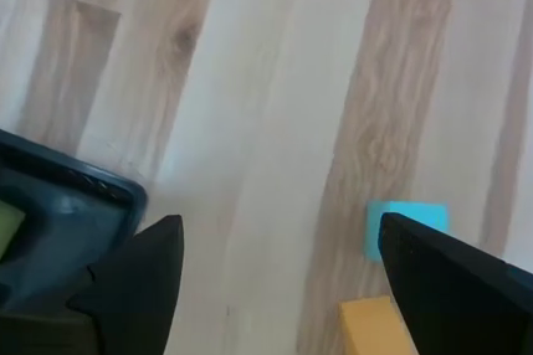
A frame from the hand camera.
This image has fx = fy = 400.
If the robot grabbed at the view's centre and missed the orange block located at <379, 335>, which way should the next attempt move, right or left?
right
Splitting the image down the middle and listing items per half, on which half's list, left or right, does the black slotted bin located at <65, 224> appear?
left
